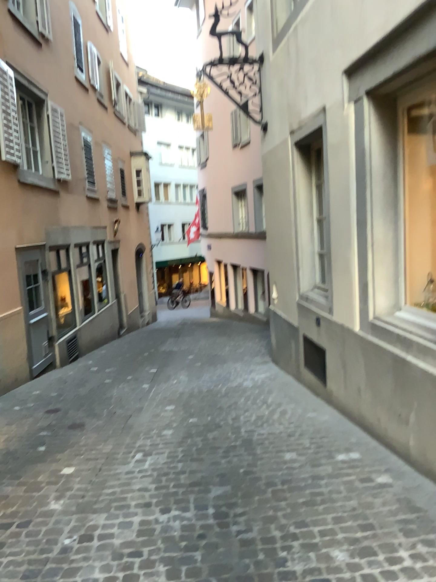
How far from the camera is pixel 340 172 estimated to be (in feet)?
13.2

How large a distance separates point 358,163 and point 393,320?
3.99 feet

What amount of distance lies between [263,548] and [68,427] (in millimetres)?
2890

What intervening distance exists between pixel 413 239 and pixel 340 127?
1.09 m

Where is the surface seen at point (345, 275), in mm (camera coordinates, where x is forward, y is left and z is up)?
(4086, -1086, 81)

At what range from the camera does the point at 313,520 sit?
2584mm

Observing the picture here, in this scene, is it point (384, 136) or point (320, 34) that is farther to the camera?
point (320, 34)

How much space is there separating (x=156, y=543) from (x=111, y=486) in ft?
2.90

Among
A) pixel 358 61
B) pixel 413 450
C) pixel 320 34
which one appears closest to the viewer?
pixel 413 450

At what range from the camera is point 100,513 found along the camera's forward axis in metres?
2.88

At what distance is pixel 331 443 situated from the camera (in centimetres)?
373

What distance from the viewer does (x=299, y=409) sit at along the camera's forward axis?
4676 millimetres

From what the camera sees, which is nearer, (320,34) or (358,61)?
(358,61)

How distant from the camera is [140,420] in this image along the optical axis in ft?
15.8

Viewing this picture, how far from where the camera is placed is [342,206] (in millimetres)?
3992

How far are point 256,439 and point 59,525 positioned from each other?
5.69ft

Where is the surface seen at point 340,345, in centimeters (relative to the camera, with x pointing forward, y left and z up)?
(441, -113, -56)

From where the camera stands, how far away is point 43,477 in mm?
3469

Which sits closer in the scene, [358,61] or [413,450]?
[413,450]

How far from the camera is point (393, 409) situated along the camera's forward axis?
3.41m

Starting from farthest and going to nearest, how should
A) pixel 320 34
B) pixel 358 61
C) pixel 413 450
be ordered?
pixel 320 34
pixel 358 61
pixel 413 450

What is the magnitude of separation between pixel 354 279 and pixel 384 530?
6.40 feet

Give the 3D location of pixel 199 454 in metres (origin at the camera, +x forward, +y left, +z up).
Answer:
(3.72, 0.13, -1.31)
